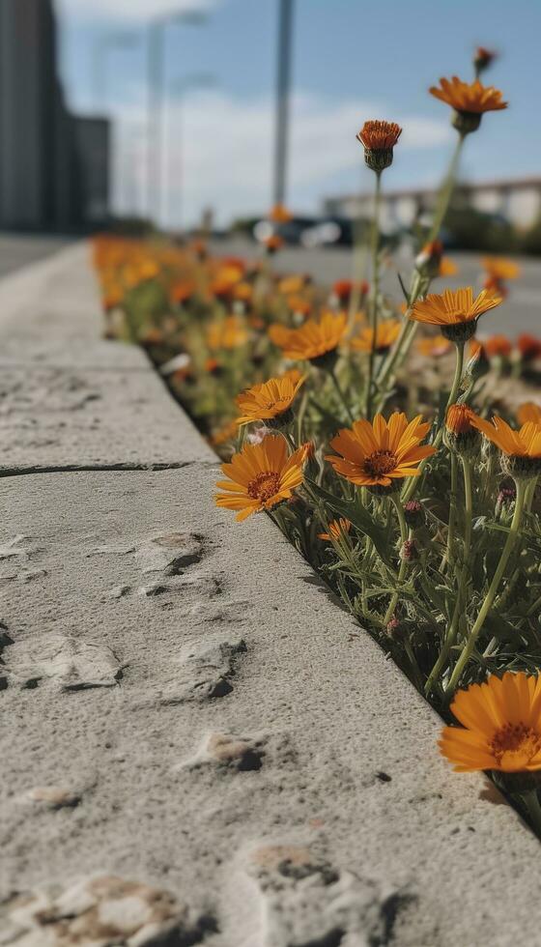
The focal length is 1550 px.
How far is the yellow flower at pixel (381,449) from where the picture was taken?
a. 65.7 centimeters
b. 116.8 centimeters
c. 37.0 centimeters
a. 65.7 centimeters
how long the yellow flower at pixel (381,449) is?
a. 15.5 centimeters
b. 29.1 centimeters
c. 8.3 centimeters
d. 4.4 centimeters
d. 4.4 centimeters
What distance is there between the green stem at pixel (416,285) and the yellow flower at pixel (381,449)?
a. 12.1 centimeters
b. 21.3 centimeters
b. 21.3 centimeters
